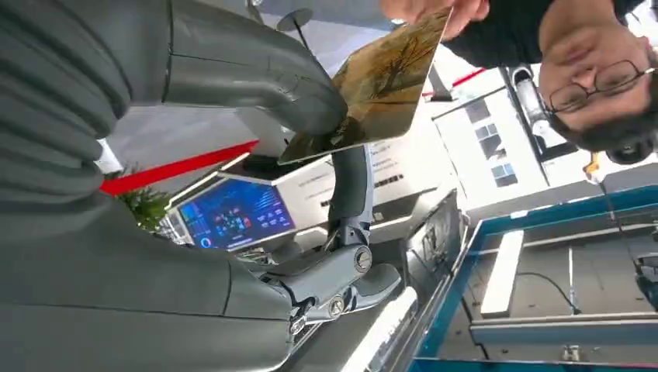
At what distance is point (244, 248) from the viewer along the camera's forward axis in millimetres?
7914

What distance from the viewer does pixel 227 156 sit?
137.9 cm

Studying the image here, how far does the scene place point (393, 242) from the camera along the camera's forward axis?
20.141 ft
